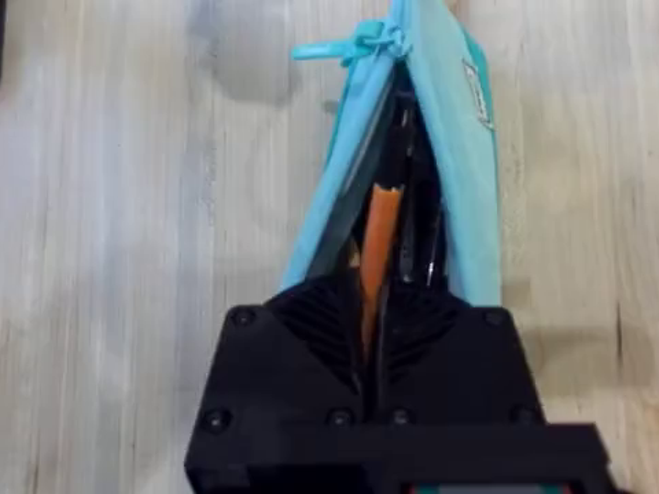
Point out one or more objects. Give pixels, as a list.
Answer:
- slim orange pen (376,261)

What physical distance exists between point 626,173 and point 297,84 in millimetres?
196

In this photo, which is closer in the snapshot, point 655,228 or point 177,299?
point 655,228

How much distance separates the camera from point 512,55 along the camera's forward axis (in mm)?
283

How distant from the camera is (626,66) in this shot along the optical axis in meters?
0.270

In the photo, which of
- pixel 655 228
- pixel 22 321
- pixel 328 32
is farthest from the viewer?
pixel 22 321

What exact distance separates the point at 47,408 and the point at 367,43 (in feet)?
0.928

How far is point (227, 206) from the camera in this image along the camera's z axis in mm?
308

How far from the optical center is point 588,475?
3.60 inches

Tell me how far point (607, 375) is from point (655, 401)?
0.027 metres

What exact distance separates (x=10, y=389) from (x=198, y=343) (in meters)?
0.124

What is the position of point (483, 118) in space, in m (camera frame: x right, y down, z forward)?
(0.075, -0.062, 0.237)

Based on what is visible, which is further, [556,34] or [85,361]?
[85,361]

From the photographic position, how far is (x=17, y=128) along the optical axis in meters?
0.341

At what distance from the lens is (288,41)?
1.017ft

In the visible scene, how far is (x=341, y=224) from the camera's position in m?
0.211

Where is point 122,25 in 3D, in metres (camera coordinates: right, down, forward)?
(-0.133, -0.144, 0.333)

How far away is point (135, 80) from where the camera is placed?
1.076 ft
